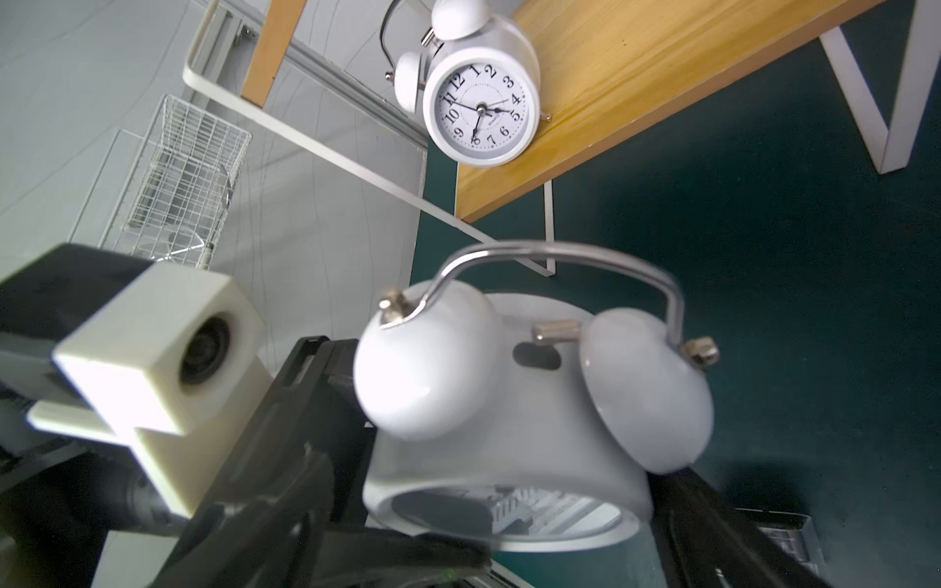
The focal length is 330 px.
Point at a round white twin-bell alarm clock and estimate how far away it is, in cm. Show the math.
Location: (527, 403)
Edges: (354, 386), (712, 406)
Size in the image = sqrt((712 - 354)^2 + (406 - 386)^2) = 359 px
True size: about 7.9 cm
Distance = focal length * true size / size in the image = 330 * 7.9 / 359 = 7.3 cm
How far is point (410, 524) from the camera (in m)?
0.106
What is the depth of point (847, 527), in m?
0.206
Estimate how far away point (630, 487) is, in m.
0.074
